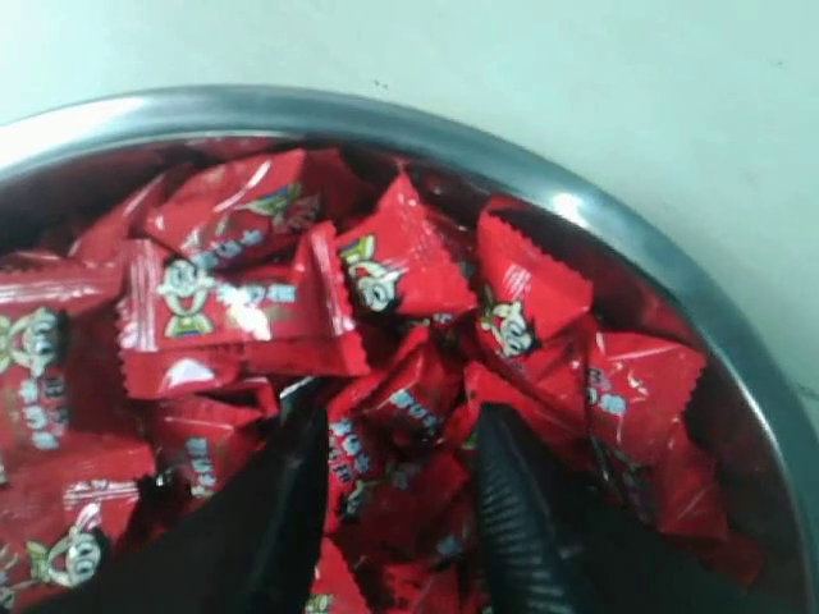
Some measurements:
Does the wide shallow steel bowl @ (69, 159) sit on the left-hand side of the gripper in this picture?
yes
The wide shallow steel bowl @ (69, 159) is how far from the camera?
roughly 0.108 metres
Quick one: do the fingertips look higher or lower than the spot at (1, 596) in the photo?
higher
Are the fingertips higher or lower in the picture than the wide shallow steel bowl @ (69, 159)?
lower
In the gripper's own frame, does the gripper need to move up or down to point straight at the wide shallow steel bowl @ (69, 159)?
up
